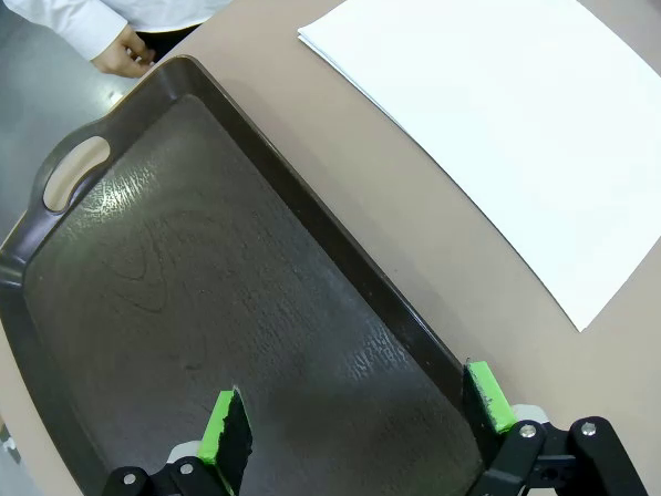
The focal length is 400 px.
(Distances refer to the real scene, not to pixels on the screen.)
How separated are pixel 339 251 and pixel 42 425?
0.32 metres

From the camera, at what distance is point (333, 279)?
24.7 cm

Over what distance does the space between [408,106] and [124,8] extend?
489 mm

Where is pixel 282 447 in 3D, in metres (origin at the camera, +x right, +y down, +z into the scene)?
(-0.031, 0.129, 0.235)

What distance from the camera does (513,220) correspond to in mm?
236

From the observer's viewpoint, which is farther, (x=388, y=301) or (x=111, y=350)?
(x=111, y=350)

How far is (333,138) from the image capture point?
0.871 ft

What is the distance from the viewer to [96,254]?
28.2 cm

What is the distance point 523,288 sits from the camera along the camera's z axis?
0.23 meters

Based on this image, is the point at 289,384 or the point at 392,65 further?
the point at 392,65

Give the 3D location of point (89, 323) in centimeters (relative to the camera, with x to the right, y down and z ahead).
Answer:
(-19.2, 6.0, 27.4)

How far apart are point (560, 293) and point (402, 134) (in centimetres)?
14.7

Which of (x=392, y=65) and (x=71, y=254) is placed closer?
(x=392, y=65)

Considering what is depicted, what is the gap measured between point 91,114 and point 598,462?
1.81 metres

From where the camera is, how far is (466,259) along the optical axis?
238 millimetres

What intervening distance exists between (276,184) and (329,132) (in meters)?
0.05

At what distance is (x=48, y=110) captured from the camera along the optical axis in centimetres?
147.7

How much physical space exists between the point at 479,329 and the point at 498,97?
15.9 cm

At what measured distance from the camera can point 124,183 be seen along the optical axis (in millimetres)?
288

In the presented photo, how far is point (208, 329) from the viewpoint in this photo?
25.6 cm

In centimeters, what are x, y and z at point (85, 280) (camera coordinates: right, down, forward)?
(-19.7, 2.6, 28.1)
